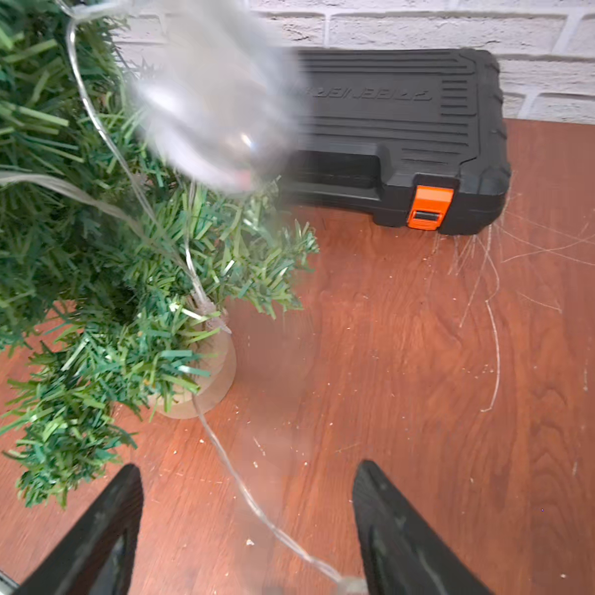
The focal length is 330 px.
[INFO] TCP aim correction toward the ribbed black tool case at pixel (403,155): Right by 7 in, then up by 2 in.
[INFO] the ribbed black tool case approach-axis distance ahead of gripper: 13 in.
